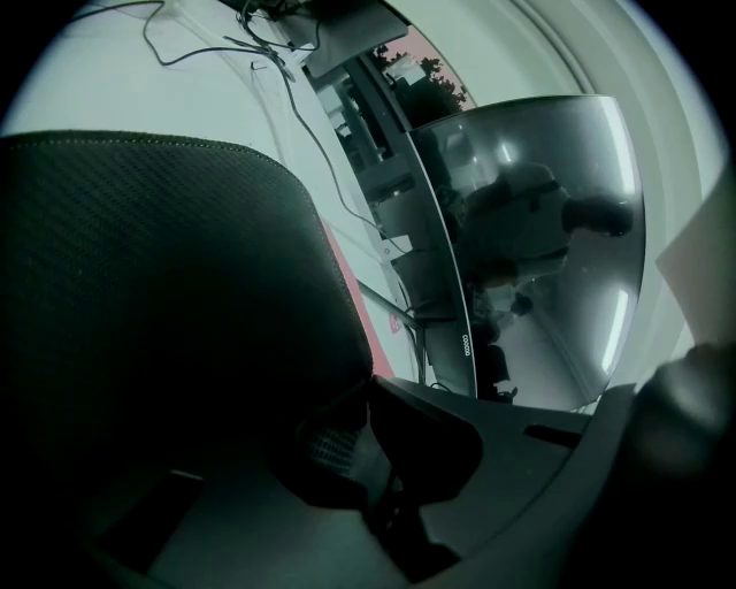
Query: closer to camera: point x=511, y=199 or point x=445, y=327?
Result: point x=511, y=199
Query: What's the z-distance of point x=411, y=299 from the camera in centimetres? Round it.
Result: about 36 centimeters
Query: Please report the distance between the lens and point x=439, y=242. (Unit: centimetres) Round it.
Result: about 21 centimeters
Query: Find which of point x=472, y=295 and point x=474, y=238 lies farther from the camera.
Result: point x=472, y=295
Query: Find the depth of point x=422, y=352. (Unit: centimetres) Round it.
Result: about 33 centimeters
